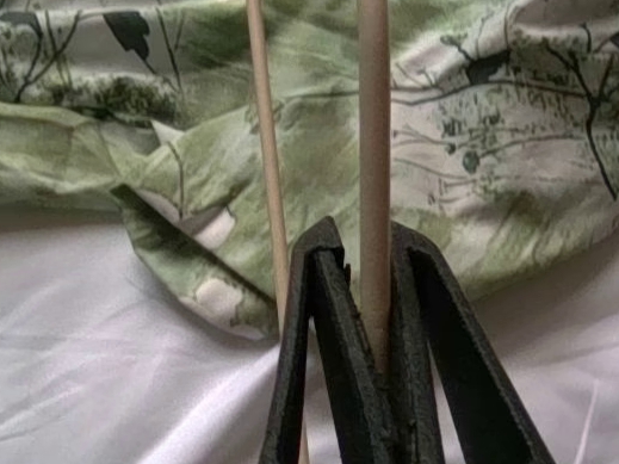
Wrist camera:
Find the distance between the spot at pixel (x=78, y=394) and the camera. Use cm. The spot at pixel (x=78, y=394) appears at a camera distance of 28.5 cm.
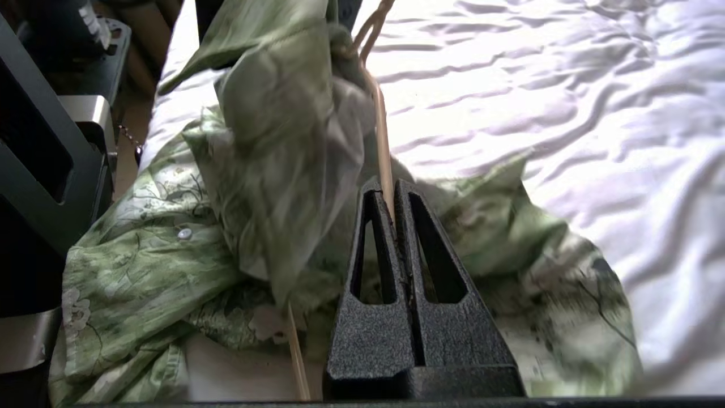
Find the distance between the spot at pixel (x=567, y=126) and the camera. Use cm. The spot at pixel (x=567, y=126) appears at a camera distance of 40.5 cm.
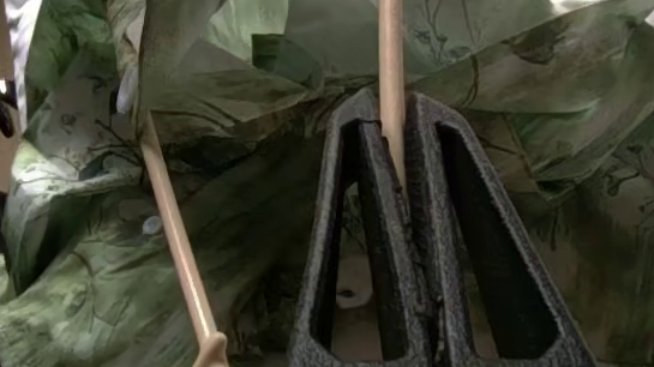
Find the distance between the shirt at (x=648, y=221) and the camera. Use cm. The shirt at (x=648, y=221) appears at a camera distance of 35.1 cm.
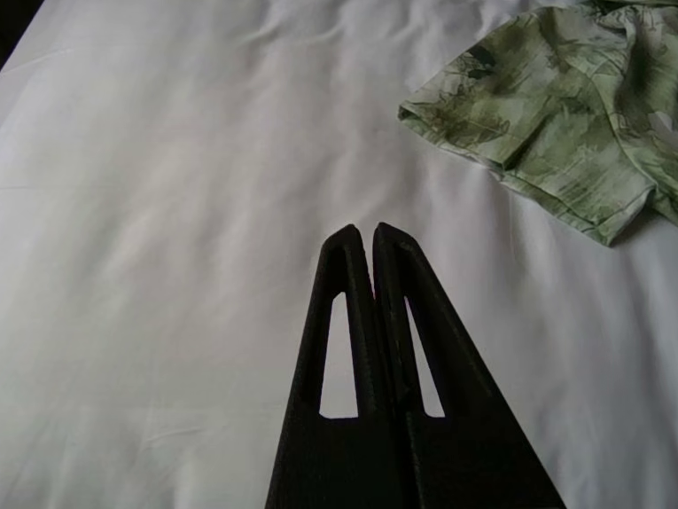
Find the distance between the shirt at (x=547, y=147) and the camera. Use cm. The shirt at (x=547, y=147) appears at a camera distance of 41.1 cm.
